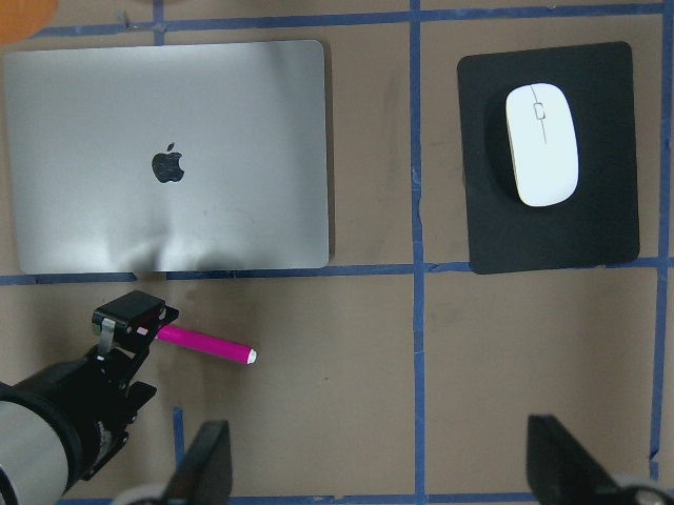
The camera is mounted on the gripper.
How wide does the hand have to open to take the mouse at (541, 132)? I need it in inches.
about 2.3 in
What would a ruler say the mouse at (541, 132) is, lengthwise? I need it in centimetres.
about 11.2 cm
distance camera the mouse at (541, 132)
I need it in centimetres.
about 44.3 cm
